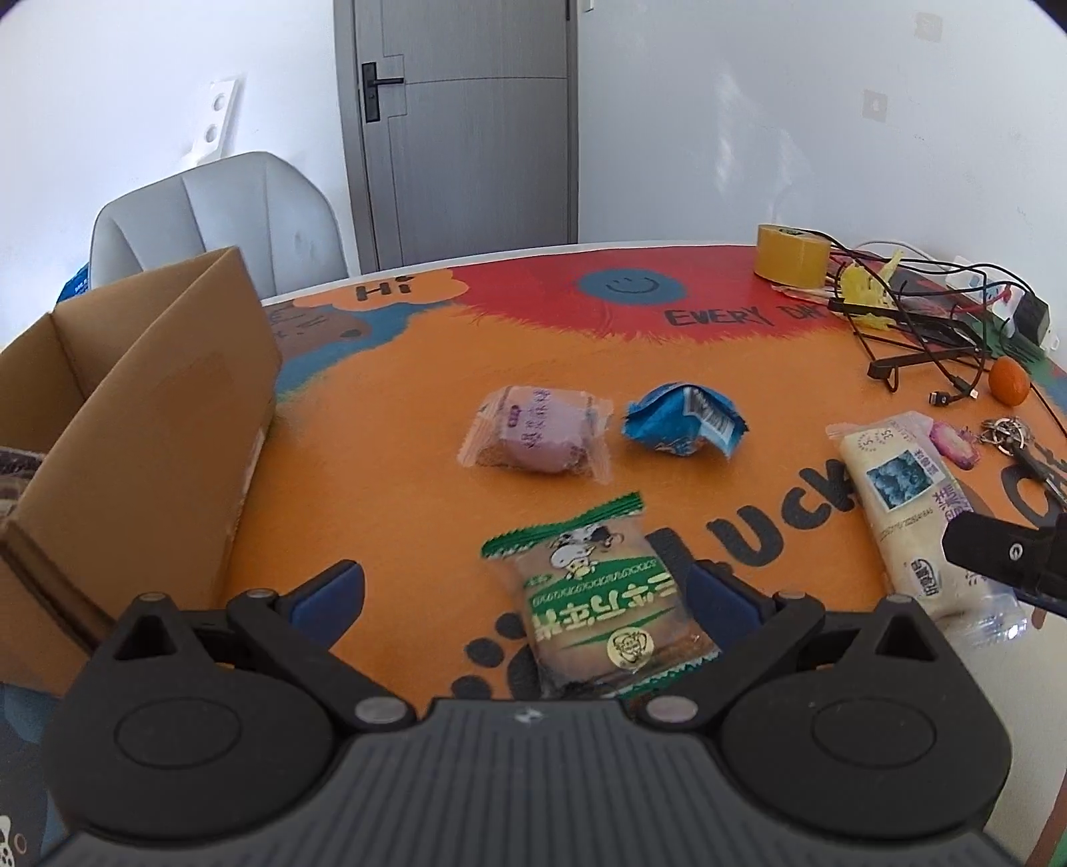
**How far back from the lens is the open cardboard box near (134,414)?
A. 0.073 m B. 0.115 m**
B

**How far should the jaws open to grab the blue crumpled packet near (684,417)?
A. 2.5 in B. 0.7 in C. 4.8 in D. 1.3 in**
D

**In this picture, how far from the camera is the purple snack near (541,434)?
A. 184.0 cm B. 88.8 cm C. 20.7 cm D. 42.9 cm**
C

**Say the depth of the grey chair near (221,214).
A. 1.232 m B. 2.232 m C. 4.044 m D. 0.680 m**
D

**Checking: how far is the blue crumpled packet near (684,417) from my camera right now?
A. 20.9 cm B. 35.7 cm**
A

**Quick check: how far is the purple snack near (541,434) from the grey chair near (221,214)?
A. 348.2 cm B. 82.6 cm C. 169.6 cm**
B

